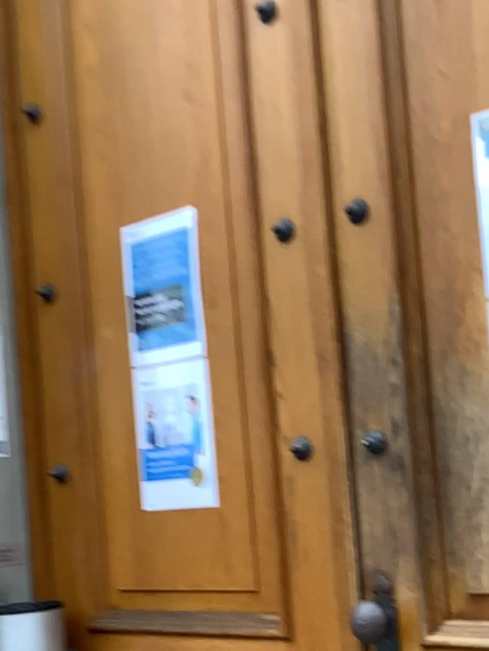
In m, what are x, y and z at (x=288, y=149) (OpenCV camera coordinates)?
(0.08, -0.32, 2.02)

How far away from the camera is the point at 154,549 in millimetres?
2233

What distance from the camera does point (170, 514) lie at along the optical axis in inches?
86.3

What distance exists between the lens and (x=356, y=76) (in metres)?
1.92

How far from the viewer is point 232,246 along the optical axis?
2.12 metres

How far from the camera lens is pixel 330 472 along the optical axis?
192 centimetres

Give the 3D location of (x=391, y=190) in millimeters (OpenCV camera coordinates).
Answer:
(254, -232, 1886)

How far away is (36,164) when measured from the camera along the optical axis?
2522mm

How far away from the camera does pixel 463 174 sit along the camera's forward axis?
1.77 m

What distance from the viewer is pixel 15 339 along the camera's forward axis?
2505mm

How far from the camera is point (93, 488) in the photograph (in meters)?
2.37

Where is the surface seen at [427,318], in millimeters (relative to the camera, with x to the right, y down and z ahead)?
(305, -11, 1803)
